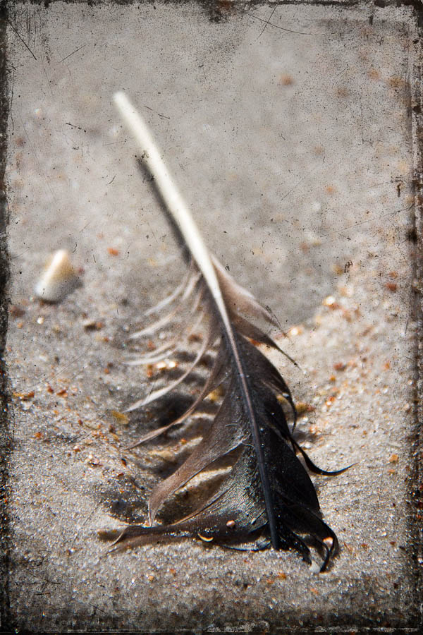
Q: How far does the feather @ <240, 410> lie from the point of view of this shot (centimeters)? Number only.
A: 5.3
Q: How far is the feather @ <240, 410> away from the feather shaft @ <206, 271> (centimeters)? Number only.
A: 2.0
